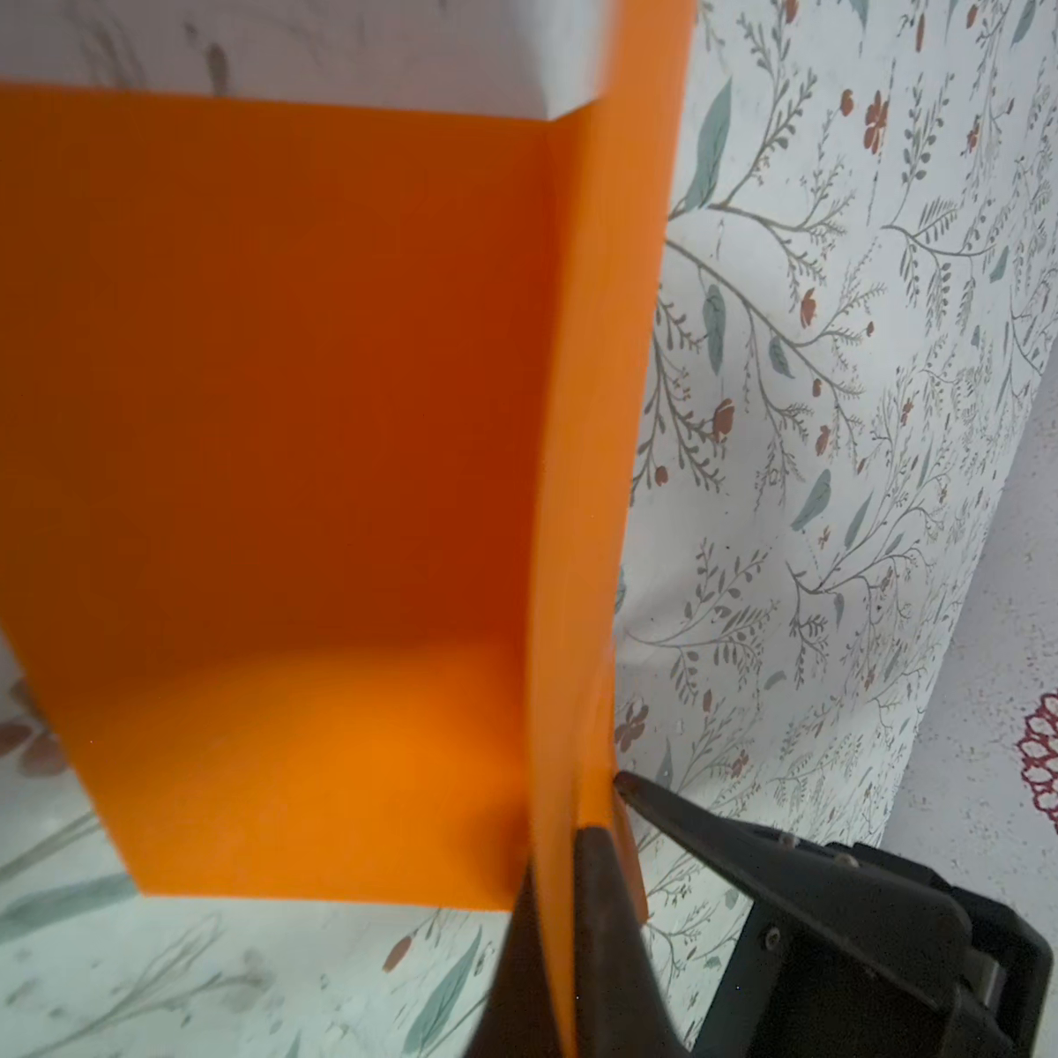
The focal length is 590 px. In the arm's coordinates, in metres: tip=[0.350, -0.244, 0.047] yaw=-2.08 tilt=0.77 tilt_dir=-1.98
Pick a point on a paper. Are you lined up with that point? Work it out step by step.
Paper: at (239, 459)
Where the gripper would land if lowered straight down: (416, 718)
Gap right in the picture ≈ -0.025 m
Gap up in the picture ≈ 0.058 m
Picture right, in the arm's axes = (cos(yaw), sin(yaw)) = (cos(-2.08), sin(-2.08)) = (-0.487, -0.873)
Picture up, in the arm's axes = (-sin(yaw), cos(yaw)) = (0.873, -0.487)
Move = gap right * picture right + gap up * picture up = -0.025 * (-0.487, -0.873) + 0.058 * (0.873, -0.487) = (0.063, -0.006) m
Goal = tip + move = (0.350, -0.244) + (0.063, -0.006) = (0.413, -0.250) m
Distance to move = sqrt(0.063^2 + (-0.006)^2) = 0.063 m
Lined up (within 0.02 m)? 0.063 >= 0.02, so no
